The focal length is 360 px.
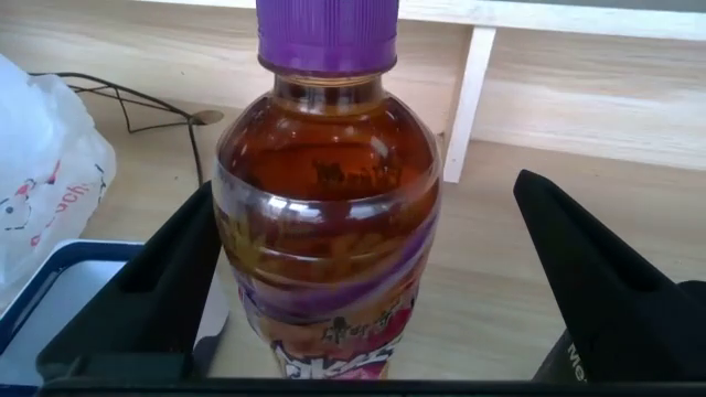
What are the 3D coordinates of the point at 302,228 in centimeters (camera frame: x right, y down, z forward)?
(-1.0, 0.6, 7.1)

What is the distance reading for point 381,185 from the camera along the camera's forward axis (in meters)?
0.073

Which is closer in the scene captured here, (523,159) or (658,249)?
(658,249)

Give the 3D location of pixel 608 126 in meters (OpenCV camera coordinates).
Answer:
(0.292, -0.081, 0.407)

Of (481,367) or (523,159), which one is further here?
(523,159)

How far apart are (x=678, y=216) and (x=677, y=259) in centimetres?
6.4

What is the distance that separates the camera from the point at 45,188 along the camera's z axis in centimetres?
28.4

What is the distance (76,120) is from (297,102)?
349 mm

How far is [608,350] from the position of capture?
0.259ft

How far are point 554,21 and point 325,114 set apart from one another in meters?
0.273

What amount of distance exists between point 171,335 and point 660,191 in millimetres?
469

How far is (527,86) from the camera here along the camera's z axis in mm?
406

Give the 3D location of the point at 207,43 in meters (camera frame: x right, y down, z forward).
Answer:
(-0.186, -0.199, 0.463)

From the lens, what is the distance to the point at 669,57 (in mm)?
353

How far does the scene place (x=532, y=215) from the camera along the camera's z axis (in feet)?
0.367

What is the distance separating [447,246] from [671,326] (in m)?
0.244

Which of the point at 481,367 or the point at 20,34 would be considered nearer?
the point at 481,367

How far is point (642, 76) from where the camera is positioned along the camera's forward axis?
14.49 inches

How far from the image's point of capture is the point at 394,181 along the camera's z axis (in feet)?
0.243

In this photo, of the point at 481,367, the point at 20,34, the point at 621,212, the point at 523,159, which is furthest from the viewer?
the point at 20,34

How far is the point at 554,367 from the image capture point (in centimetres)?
16.0

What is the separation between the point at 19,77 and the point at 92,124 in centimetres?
6.2

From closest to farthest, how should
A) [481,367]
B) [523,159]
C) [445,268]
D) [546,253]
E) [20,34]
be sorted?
[546,253] < [481,367] < [445,268] < [523,159] < [20,34]
